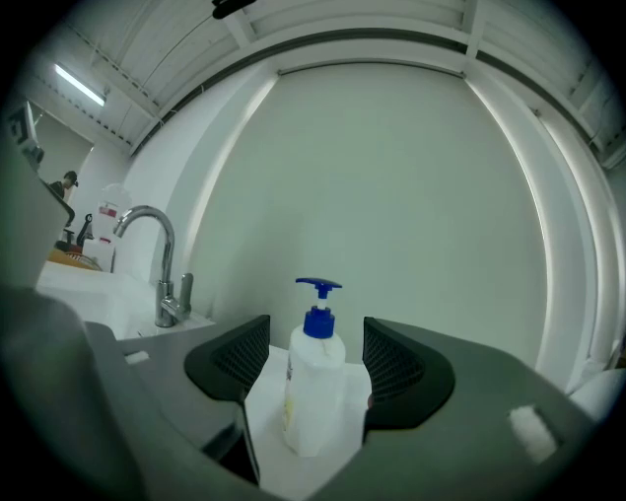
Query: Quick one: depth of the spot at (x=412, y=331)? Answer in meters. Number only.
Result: 0.063
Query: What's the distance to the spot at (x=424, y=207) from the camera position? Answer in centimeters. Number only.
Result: 36.2
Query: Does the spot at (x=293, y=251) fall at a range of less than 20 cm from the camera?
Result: no
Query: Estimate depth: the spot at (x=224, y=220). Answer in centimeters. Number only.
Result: 51.5
